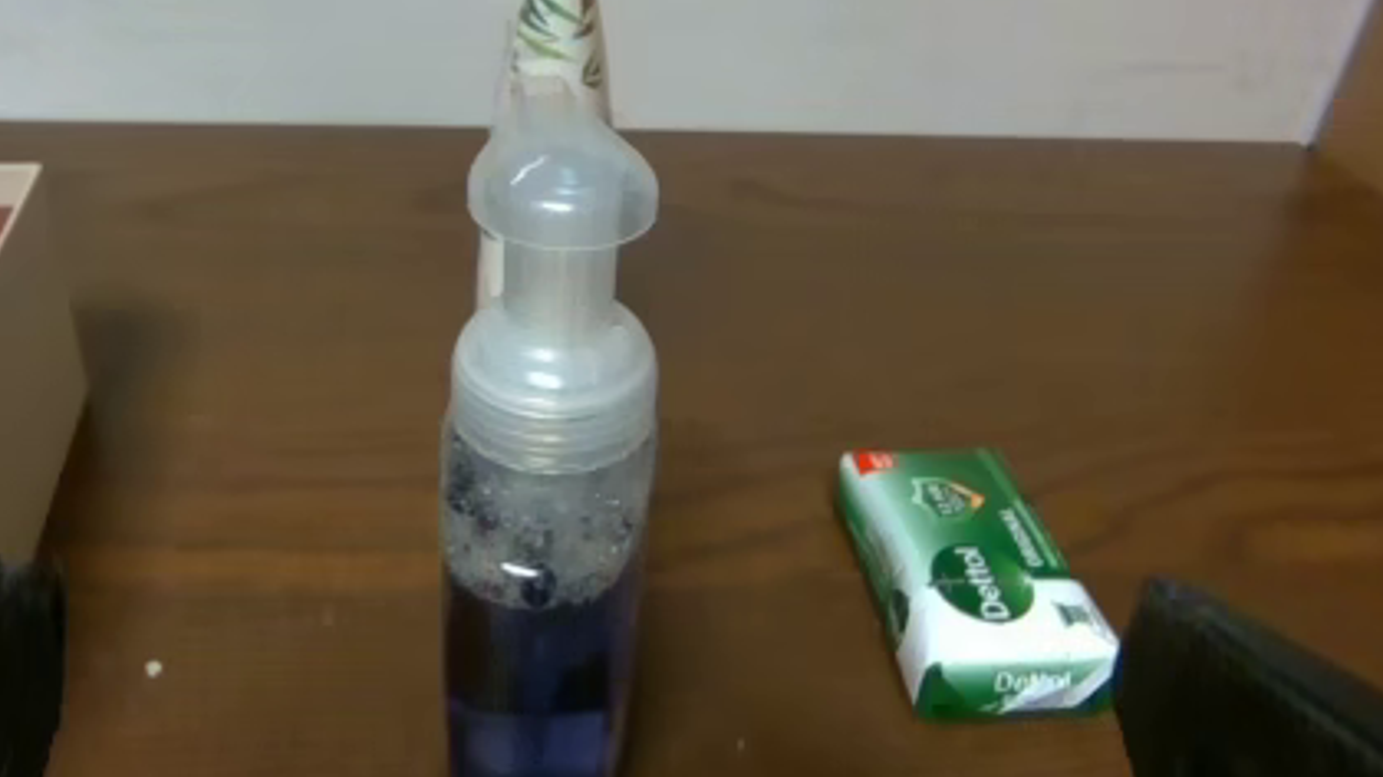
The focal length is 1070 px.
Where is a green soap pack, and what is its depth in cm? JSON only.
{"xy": [1002, 637], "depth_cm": 28.1}
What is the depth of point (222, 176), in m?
0.545
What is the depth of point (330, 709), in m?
0.281
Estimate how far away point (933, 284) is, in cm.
49.4
